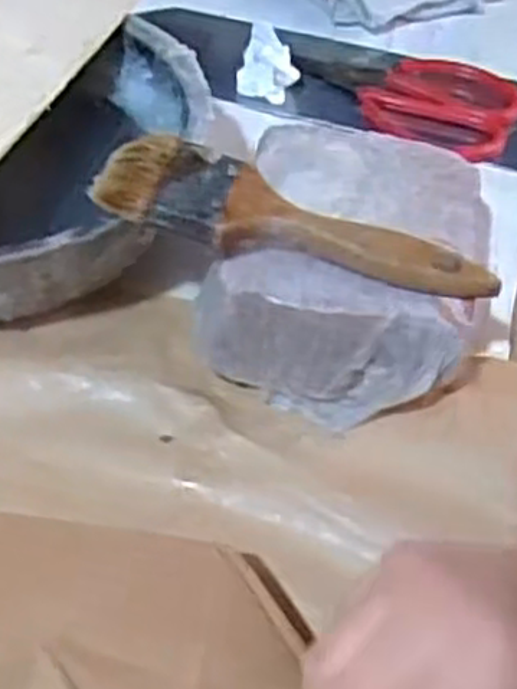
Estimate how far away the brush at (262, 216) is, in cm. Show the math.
Edges: (105, 161), (493, 296)
True size parallel to the image plane ≈ 17.7 cm
Size in the image = √((493 − 105)² + (296 − 161)²) = 411 px
Focal length ≈ 1010 px
Depth = focal length × true size / size in the image = 1010 × 17.7 / 411 = 43.5 cm
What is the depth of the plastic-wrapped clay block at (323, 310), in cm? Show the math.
Edges: (341, 127), (341, 430)
True size parallel to the image plane ≈ 14.6 cm
Size in the image = 430 − 127 = 303 px
Depth = focal length × true size / size in the image = 1010 × 14.6 / 303 = 48.7 cm
